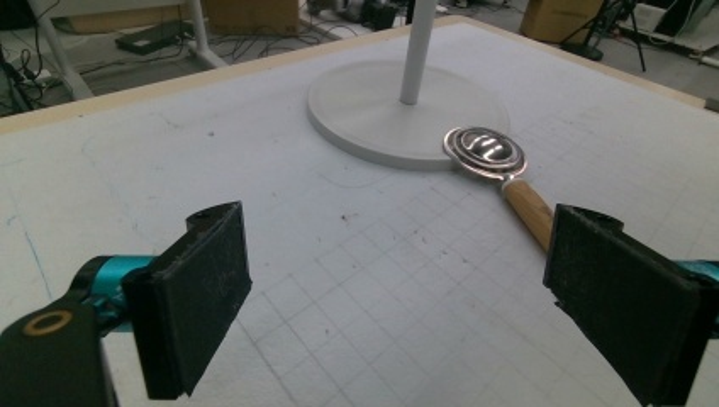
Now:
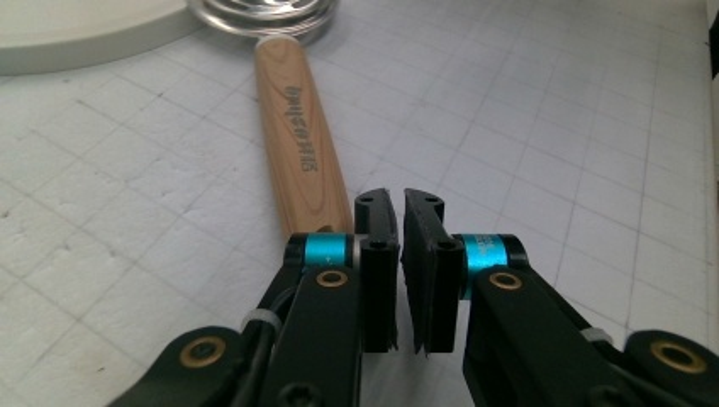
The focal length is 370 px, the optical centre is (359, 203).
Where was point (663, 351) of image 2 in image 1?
on the gripper
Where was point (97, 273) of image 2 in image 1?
[460, 267]
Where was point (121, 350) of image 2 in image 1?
[478, 301]
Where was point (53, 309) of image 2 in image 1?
[445, 276]
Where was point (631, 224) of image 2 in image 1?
out of view
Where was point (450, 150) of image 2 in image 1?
hidden
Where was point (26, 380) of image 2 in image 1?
[443, 300]
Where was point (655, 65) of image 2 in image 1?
out of view
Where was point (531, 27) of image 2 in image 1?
[682, 202]
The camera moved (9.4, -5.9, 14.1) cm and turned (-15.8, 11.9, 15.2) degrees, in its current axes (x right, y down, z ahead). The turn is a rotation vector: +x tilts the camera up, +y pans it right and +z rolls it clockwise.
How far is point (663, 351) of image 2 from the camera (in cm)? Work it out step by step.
Same point in image 1: it moves with the camera, so can't triangulate
Depth: about 5.2 cm
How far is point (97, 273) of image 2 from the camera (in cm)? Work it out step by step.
Same point in image 1: (460, 267)
Lens distortion: small
Corrected for the turn = (460, 267) rotated by (15.8, -11.9, -15.2) degrees = (380, 147)
Shift in x = 380 - 97 = 283 px
Pixels from centre = 380 - 359 = 21 px
Depth = (focal length * move right - pixels from centre * move ahead) / shift = (370 * 9.4 - 21 * 14.1) / 283 = (3478 - 296.1) / 283 = 3181.9 / 283 = 11.2 cm
